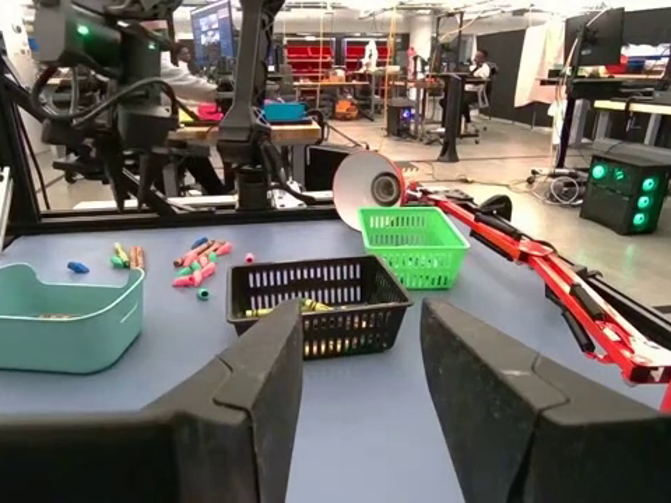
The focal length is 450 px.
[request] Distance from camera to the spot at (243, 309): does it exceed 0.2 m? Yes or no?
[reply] Yes
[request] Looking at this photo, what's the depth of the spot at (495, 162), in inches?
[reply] ~171.9 in
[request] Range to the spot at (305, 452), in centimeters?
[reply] ~29.9 cm
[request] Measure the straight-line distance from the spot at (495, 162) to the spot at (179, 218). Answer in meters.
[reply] ~4.118 m
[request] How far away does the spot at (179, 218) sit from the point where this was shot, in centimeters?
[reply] ~73.2 cm
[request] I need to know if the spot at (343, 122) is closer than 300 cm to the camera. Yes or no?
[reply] No
